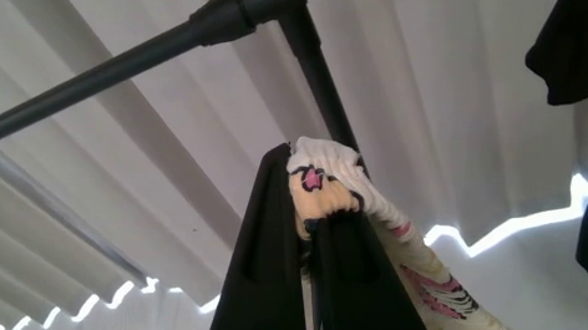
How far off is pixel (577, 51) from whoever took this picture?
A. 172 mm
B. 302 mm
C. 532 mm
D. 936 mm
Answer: C
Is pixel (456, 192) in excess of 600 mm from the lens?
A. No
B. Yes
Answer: B
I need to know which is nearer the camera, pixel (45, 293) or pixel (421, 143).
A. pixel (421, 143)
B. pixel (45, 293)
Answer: A
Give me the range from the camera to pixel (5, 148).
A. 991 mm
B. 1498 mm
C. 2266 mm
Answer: A
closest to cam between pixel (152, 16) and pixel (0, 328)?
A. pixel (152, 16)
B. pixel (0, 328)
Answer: A
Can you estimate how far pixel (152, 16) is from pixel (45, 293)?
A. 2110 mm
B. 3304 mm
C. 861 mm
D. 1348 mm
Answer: D
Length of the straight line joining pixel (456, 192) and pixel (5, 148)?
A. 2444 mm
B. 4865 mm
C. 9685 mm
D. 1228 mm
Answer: D
